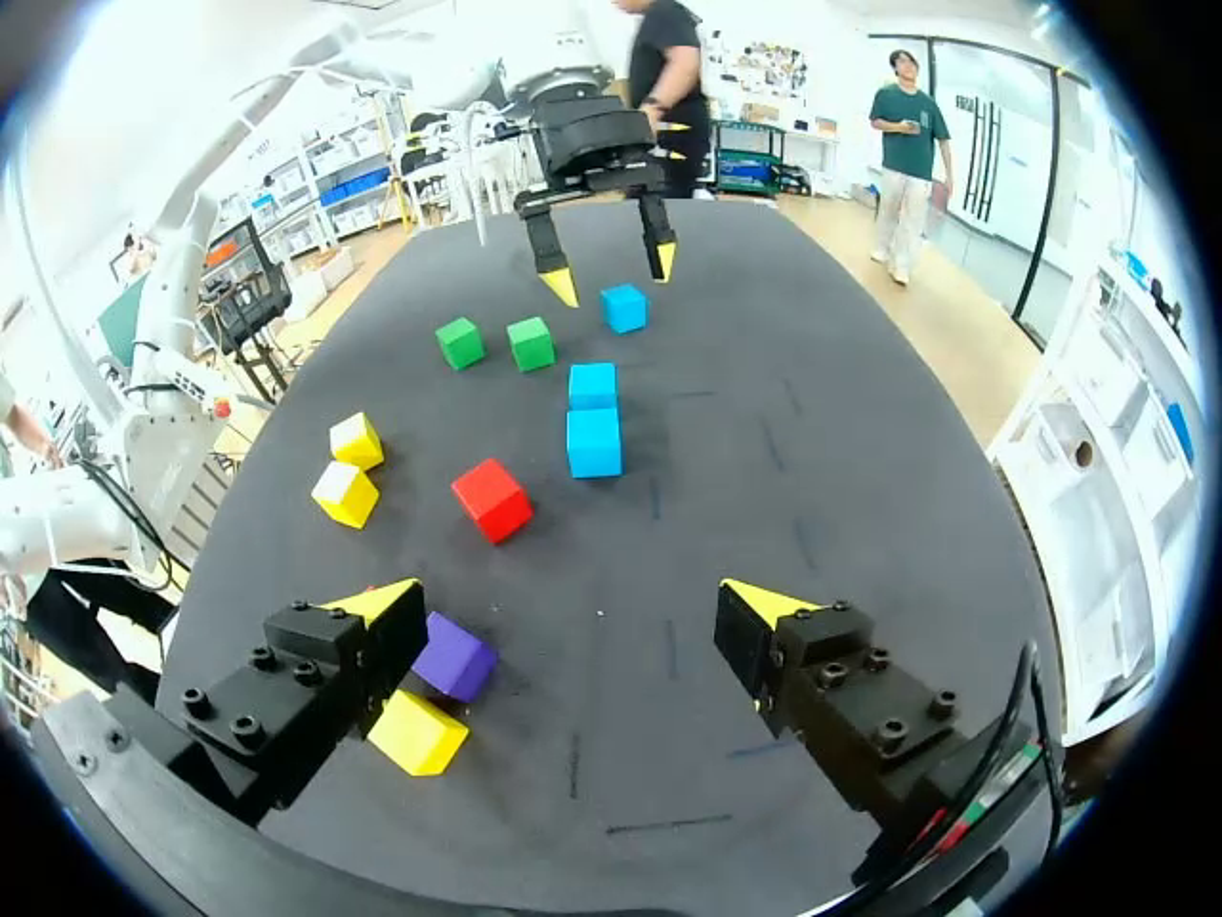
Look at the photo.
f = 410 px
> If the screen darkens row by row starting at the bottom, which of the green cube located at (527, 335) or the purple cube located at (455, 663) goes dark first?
the purple cube
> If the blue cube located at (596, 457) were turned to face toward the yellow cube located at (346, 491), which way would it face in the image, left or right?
left
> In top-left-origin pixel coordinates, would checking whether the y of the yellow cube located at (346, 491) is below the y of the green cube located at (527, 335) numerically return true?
no
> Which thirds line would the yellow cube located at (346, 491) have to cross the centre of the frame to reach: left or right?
right
